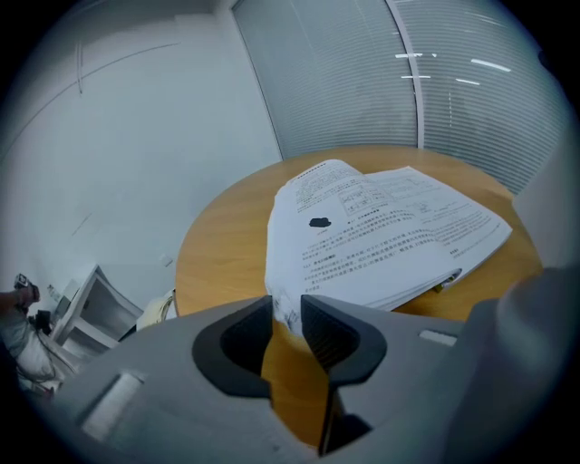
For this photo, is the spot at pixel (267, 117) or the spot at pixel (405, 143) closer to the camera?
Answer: the spot at pixel (405, 143)
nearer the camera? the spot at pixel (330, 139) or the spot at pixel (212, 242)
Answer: the spot at pixel (212, 242)
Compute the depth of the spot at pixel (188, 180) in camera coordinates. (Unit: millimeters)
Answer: roughly 933 mm
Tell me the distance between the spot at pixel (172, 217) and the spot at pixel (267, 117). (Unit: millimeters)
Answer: roughly 1213 mm
